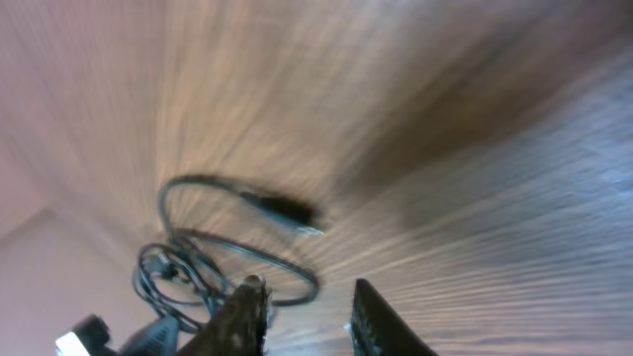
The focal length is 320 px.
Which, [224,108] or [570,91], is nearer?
[570,91]

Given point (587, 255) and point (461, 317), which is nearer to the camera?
point (587, 255)

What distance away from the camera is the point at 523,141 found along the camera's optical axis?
0.07 meters

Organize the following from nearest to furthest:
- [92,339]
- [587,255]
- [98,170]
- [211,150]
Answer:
[587,255] < [211,150] < [98,170] < [92,339]

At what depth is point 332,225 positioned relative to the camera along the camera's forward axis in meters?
0.13

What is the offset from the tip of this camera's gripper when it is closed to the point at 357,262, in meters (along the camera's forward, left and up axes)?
(0.046, -0.019, -0.003)

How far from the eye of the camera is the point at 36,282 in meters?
0.78

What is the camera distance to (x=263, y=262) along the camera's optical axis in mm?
210

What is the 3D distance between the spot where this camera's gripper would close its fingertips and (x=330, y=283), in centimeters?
8.2

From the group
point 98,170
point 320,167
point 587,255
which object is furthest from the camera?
point 98,170

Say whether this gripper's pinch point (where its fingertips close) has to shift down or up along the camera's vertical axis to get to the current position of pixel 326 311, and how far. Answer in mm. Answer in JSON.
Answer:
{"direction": "down", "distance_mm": 53}

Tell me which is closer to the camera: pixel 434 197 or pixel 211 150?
pixel 434 197

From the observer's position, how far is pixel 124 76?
13.9 cm

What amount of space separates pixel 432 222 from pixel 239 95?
0.240 ft

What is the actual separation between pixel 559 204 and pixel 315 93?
0.06 meters

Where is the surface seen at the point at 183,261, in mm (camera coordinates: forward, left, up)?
(298, 121, -79)

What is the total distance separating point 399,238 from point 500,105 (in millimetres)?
61

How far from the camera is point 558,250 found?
0.262 ft

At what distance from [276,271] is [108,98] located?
0.14 m

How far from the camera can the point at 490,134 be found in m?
0.07

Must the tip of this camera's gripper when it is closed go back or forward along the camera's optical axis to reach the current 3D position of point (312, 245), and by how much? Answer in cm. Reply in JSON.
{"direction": "forward", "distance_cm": 5.9}

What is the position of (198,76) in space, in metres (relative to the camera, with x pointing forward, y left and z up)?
(0.110, 0.040, 0.034)

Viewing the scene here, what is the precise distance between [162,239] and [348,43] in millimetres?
326

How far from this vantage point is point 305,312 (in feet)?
0.79

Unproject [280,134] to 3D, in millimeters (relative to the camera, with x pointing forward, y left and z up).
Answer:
(108, 11, 14)

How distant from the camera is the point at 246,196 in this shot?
155 millimetres

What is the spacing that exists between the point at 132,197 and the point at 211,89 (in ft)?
0.71
